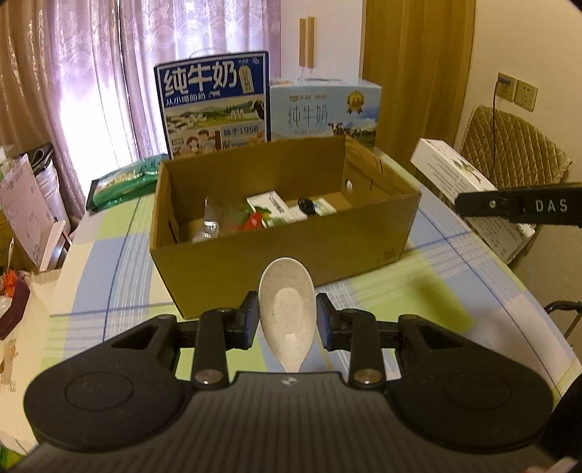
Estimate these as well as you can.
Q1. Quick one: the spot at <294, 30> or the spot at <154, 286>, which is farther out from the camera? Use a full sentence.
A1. In terms of distance to the camera, between the spot at <154, 286> and the spot at <294, 30> the larger belongs to the spot at <294, 30>.

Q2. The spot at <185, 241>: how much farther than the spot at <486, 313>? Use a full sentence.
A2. The distance from the camera to the spot at <185, 241> exceeds that to the spot at <486, 313> by 4.7 inches.

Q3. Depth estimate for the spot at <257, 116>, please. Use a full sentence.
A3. In this image, the depth of the spot at <257, 116> is roughly 20.9 inches.

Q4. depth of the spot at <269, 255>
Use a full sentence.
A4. The photo places the spot at <269, 255> at a depth of 11.7 inches.

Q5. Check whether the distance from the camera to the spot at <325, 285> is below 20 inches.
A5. yes

